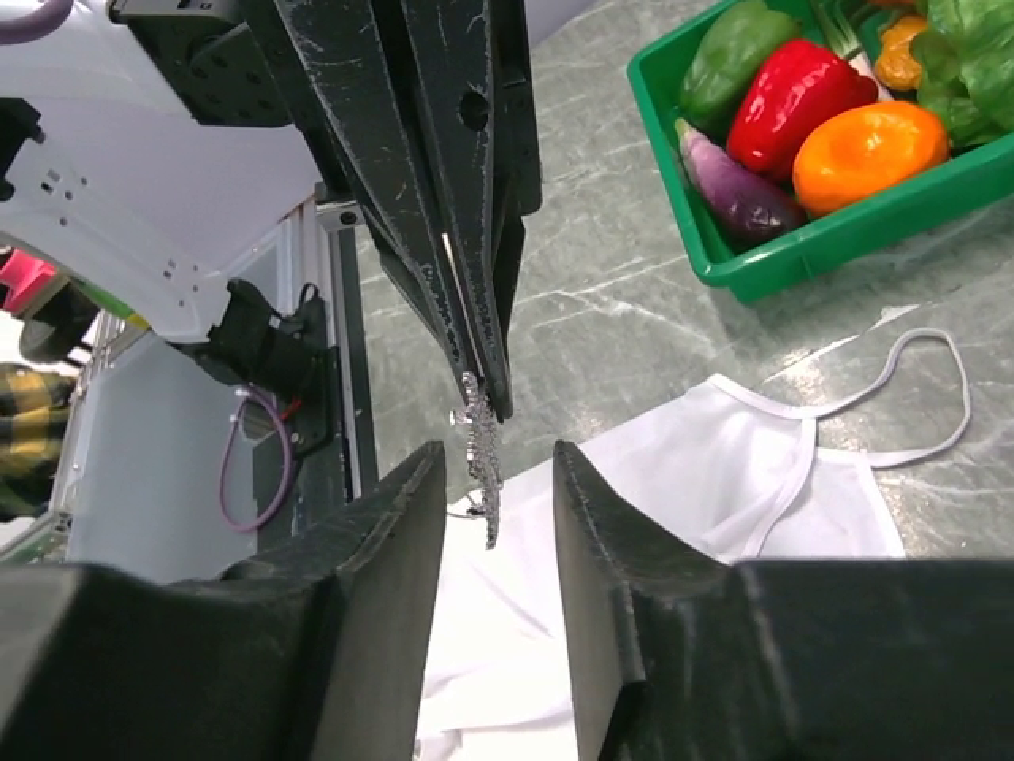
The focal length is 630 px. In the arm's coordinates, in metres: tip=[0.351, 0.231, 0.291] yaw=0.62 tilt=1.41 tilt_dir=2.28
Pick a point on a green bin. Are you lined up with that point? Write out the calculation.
Green bin: pixel (976, 178)
Spot straight below the gripper: (757, 613)
Gap right in the picture ≈ 0.166 m
Gap up in the picture ≈ 0.203 m
Picture right, in the arm's axes = (cos(yaw), sin(yaw)) = (cos(0.62), sin(0.62)) = (0.814, 0.581)
Picture up, in the arm's axes = (-sin(yaw), cos(yaw)) = (-0.581, 0.814)
Move = gap right × picture right + gap up × picture up = 0.166 × (0.814, 0.581) + 0.203 × (-0.581, 0.814) = (0.017, 0.262) m
New position = tip + move = (0.351, 0.231) + (0.017, 0.262) = (0.368, 0.493) m
Length of the move = √(0.017² + 0.262²) = 0.263 m
Lined up (within 0.02 m)? 0.263 ≥ 0.02, so no
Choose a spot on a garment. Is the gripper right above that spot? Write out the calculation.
Garment: pixel (766, 492)
Spot straight below the gripper: (757, 613)
Gap right in the picture ≈ 0.017 m
Gap up in the picture ≈ 0.067 m
Picture right, in the arm's axes = (cos(yaw), sin(yaw)) = (cos(0.62), sin(0.62)) = (0.814, 0.581)
Picture up, in the arm's axes = (-sin(yaw), cos(yaw)) = (-0.581, 0.814)
Move = gap right × picture right + gap up × picture up = 0.017 × (0.814, 0.581) + 0.067 × (-0.581, 0.814) = (-0.025, 0.064) m
New position = tip + move = (0.351, 0.231) + (-0.025, 0.064) = (0.326, 0.295) m
Length of the move = √((-0.025)² + 0.064²) = 0.069 m
Lined up (within 0.02 m)? 0.069 ≥ 0.02, so no
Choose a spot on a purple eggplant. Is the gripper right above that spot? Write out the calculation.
Purple eggplant: pixel (751, 210)
Spot straight below the gripper: (757, 613)
Gap right in the picture ≈ 0.051 m
Gap up in the picture ≈ 0.244 m
Picture right, in the arm's axes = (cos(yaw), sin(yaw)) = (cos(0.62), sin(0.62)) = (0.814, 0.581)
Picture up, in the arm's axes = (-sin(yaw), cos(yaw)) = (-0.581, 0.814)
Move = gap right × picture right + gap up × picture up = 0.051 × (0.814, 0.581) + 0.244 × (-0.581, 0.814) = (-0.100, 0.228) m
New position = tip + move = (0.351, 0.231) + (-0.100, 0.228) = (0.251, 0.459) m
Length of the move = √((-0.100)² + 0.228²) = 0.249 m
Lined up (within 0.02 m)? 0.249 ≥ 0.02, so no
